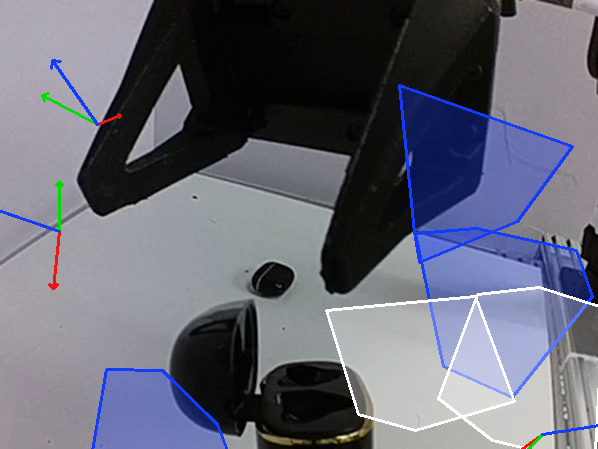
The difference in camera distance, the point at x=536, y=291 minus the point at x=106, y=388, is 22.8 centimeters.
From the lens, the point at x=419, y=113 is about 10.5 centimeters away.
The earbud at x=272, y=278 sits 60.4 centimeters from the camera.
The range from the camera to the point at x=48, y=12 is 56.8 centimeters.
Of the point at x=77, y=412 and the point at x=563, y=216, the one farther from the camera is the point at x=563, y=216.
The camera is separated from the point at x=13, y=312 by 51.2 centimeters.
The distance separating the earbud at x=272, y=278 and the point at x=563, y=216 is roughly 50.5 centimeters.
